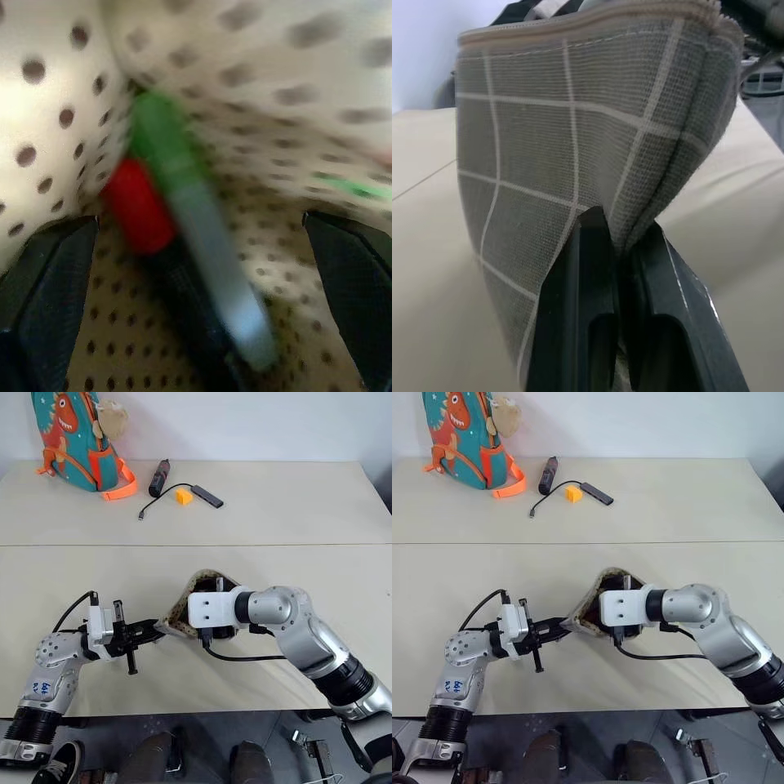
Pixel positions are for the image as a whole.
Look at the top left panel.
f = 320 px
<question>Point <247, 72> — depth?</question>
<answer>Around 0.065 m.</answer>
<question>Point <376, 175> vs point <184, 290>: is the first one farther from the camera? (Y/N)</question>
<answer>N.</answer>
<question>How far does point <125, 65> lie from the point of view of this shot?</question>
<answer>Around 0.078 m.</answer>
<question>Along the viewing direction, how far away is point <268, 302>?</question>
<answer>Around 0.128 m.</answer>
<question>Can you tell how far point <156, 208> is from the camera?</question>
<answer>Around 0.116 m.</answer>
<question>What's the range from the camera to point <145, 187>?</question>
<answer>Around 0.113 m.</answer>
